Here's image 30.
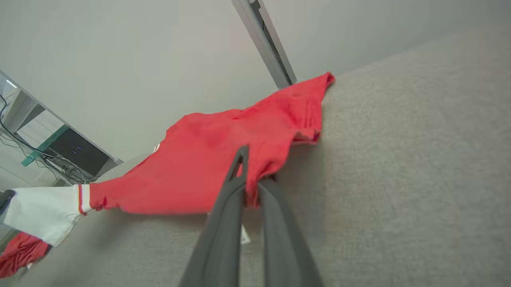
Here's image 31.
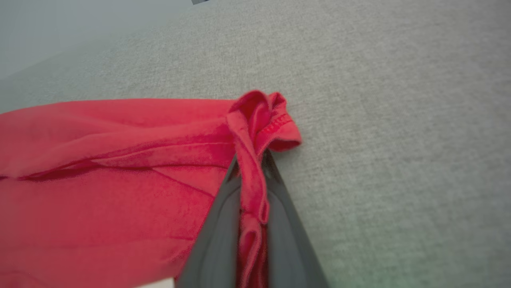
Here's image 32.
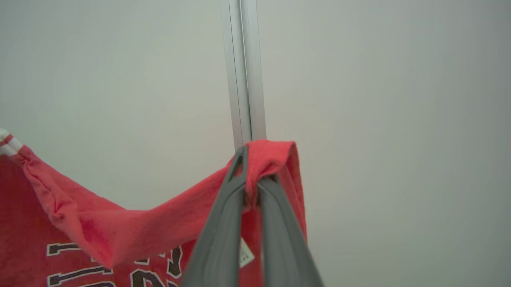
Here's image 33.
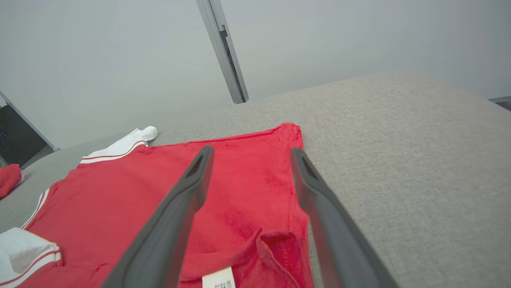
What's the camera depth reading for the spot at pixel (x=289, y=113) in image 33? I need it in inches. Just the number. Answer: 13.1
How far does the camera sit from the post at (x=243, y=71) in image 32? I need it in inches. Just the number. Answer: 17.2
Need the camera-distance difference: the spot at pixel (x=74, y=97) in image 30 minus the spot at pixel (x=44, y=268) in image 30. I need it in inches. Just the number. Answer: 17.5
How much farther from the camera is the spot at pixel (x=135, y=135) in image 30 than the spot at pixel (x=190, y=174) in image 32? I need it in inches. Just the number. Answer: 16.6
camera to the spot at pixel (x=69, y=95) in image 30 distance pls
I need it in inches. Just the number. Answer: 30.4
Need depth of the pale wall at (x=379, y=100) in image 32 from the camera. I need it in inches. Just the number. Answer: 13.9
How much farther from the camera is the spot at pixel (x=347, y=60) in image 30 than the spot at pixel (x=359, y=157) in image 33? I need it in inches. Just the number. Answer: 12.1
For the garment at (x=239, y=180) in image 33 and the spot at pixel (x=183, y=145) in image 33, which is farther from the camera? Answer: spot at pixel (x=183, y=145) in image 33
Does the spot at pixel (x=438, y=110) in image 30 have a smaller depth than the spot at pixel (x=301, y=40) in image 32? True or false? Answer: true
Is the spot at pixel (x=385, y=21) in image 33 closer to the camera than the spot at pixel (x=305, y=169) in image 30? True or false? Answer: false
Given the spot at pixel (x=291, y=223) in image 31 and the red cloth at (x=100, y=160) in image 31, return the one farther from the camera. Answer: red cloth at (x=100, y=160) in image 31
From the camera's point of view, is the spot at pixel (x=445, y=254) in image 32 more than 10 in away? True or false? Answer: true
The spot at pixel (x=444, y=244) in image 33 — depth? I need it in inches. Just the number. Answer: 5.4
